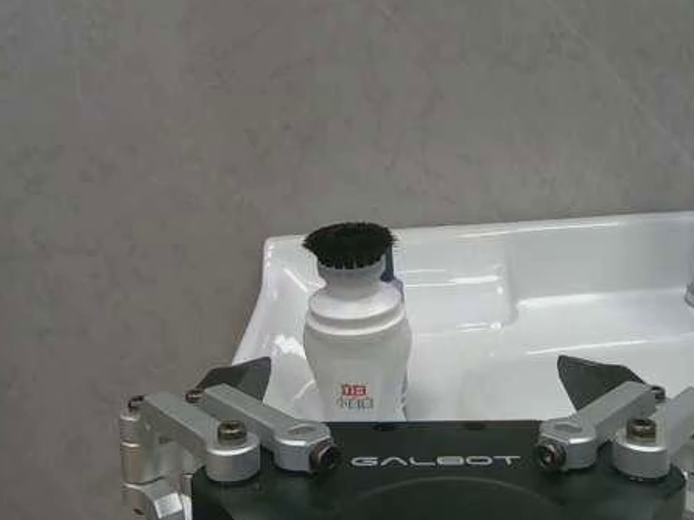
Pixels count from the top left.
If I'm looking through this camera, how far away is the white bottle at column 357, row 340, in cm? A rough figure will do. 24cm.
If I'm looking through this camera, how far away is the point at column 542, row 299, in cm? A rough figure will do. 55cm.
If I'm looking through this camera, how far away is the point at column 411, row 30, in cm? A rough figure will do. 52cm.
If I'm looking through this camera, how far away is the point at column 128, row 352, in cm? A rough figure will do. 60cm.
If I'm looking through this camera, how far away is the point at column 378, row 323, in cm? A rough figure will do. 24cm.
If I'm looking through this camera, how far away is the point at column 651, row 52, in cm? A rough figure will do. 53cm.
